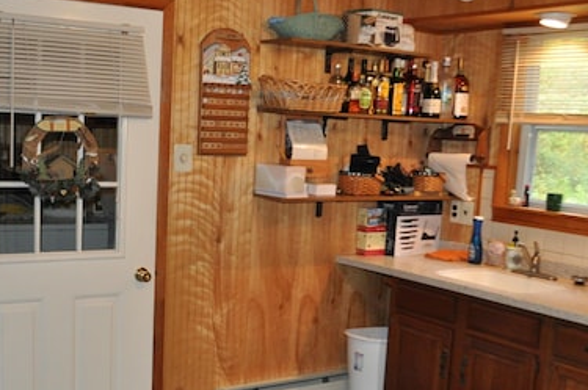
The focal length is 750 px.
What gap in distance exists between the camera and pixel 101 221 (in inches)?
133

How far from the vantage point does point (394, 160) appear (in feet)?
14.5

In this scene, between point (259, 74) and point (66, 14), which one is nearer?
point (66, 14)

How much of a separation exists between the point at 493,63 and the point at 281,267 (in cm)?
159

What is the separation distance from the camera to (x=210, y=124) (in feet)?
11.9

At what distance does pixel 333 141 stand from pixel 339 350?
3.90 ft

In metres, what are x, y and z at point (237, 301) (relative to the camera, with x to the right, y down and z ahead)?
(-0.29, 0.55, 3.86)

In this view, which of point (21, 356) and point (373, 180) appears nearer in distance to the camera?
point (21, 356)

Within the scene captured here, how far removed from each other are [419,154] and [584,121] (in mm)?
962

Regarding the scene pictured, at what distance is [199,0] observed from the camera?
360 cm

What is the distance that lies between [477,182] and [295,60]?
4.07 feet

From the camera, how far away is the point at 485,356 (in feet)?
11.5

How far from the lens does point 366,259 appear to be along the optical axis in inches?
162

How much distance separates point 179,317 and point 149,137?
0.90m

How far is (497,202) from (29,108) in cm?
251

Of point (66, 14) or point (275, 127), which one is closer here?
point (66, 14)

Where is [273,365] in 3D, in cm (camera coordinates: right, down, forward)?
(-11, 92, 403)

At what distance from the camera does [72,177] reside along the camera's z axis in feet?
10.6

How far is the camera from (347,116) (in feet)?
12.9

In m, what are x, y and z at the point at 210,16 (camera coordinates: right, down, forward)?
(-0.40, -0.86, 3.64)

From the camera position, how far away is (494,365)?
11.4 feet
